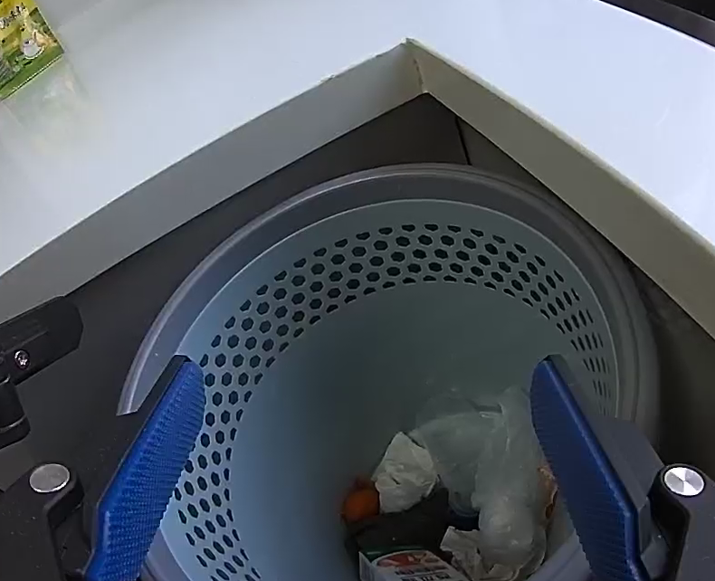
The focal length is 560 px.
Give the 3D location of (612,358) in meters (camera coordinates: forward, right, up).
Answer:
(0.223, 0.110, -0.032)

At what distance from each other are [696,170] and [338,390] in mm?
318

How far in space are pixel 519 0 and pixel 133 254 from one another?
0.270m

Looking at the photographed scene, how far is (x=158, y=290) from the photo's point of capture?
33.8cm

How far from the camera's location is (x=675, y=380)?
0.202 meters

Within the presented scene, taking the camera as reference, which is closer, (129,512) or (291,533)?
(129,512)

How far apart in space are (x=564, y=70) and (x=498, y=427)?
0.319 m

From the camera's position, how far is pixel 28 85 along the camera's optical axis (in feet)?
2.118

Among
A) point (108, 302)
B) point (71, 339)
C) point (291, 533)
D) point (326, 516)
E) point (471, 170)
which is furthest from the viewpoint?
point (326, 516)

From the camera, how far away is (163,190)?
0.964 ft

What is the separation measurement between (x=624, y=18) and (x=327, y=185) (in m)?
0.191

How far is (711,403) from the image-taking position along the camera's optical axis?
0.189m

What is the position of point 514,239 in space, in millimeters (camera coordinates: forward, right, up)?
(291, 85, 27)

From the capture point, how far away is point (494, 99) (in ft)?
0.748

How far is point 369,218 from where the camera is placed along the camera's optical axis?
0.333m

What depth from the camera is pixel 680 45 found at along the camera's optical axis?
0.199 m

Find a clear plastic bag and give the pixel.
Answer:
(478, 434)

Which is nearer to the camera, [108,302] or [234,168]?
[234,168]
